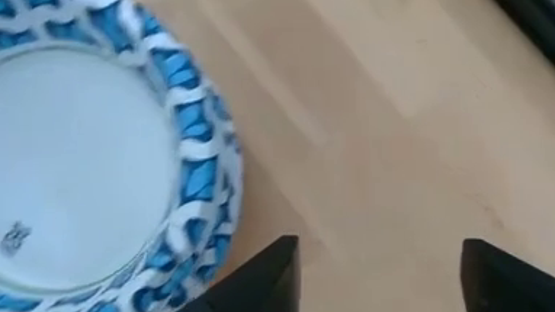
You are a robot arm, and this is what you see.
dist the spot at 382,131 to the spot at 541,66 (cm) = 12
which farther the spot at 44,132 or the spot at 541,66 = spot at 541,66
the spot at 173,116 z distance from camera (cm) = 23
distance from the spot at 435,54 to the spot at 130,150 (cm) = 21
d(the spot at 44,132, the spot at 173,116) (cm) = 8
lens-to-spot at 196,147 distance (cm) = 22
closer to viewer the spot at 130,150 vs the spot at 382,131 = spot at 130,150
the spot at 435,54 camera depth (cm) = 32
